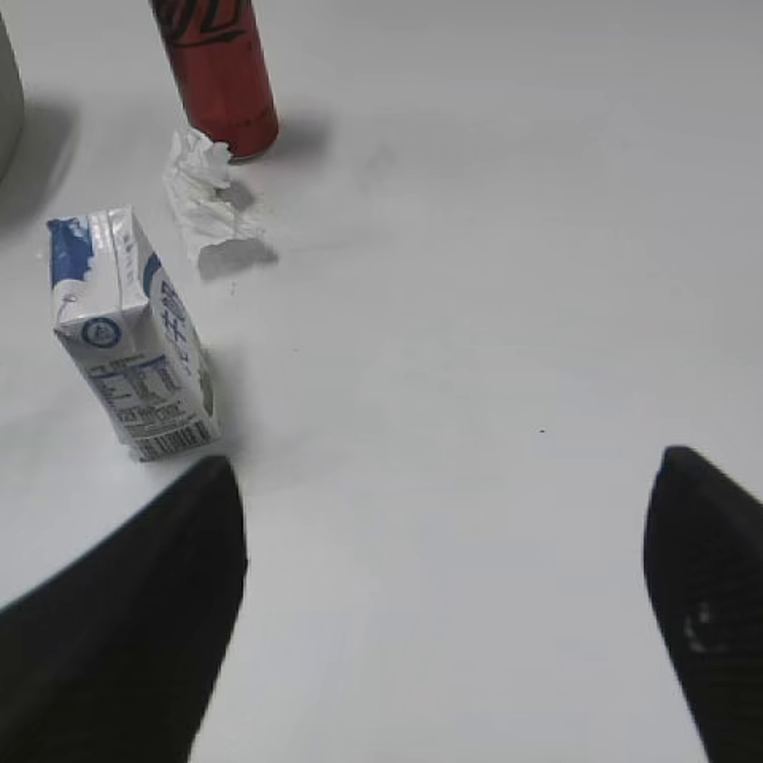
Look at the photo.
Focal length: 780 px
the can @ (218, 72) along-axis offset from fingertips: 39 centimeters.
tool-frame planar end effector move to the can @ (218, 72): Left: 13 centimeters, up: 3 centimeters.
